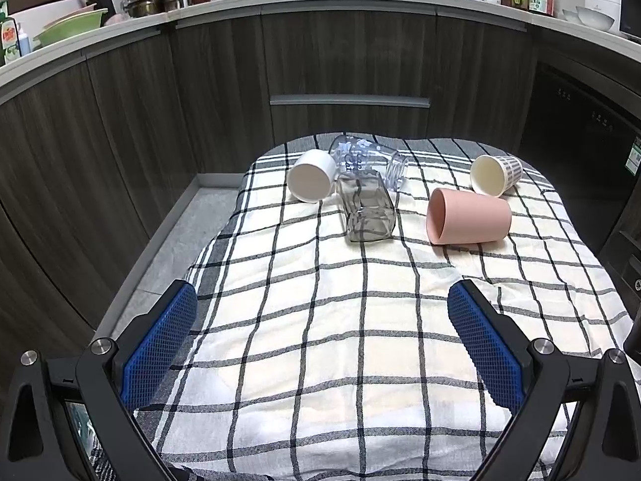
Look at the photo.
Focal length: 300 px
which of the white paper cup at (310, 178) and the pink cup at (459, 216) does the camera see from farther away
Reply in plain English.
Depth comparison of the white paper cup at (310, 178) and the pink cup at (459, 216): the farther is the white paper cup.

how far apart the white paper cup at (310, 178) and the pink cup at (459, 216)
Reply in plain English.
The pink cup at (459, 216) lies at a distance from the white paper cup at (310, 178) of about 22.0 cm.

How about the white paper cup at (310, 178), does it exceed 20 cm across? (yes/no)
no

